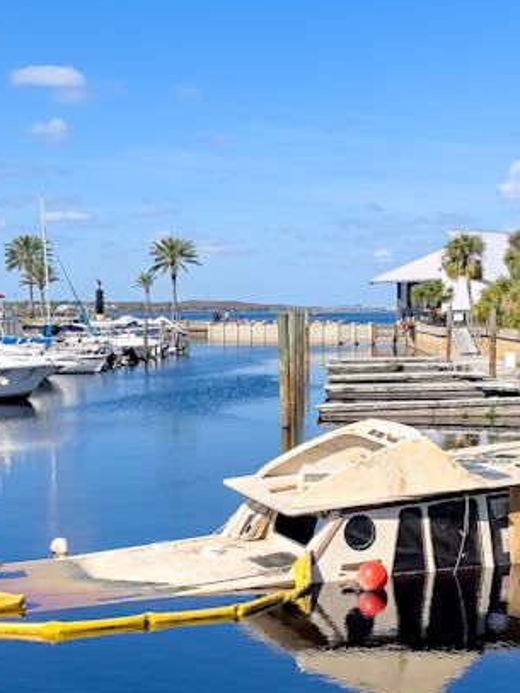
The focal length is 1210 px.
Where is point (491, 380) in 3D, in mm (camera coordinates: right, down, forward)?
(13409, 2061, 70229)

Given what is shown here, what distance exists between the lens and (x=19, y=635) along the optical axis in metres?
23.8

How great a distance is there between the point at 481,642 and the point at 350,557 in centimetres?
442

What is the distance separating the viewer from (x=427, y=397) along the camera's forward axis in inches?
2576

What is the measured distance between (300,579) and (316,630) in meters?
2.32

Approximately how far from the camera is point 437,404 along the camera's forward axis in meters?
61.4

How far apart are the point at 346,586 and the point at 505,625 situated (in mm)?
3957

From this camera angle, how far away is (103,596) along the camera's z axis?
2582 centimetres

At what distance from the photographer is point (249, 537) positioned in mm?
29847

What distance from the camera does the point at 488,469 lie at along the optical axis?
2928 cm

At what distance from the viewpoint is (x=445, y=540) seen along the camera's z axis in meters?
28.5

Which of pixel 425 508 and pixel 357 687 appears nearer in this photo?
pixel 357 687

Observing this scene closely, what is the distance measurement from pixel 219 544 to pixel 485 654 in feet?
28.6

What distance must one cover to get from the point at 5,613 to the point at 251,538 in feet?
23.2

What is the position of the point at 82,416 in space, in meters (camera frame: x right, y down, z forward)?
(-11.22, 4.51, 76.72)

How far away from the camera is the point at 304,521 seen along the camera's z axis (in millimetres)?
29379

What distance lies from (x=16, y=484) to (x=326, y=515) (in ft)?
70.1

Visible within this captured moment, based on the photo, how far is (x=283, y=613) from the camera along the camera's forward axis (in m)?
25.7

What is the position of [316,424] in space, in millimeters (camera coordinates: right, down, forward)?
(3138, 4438, 67384)
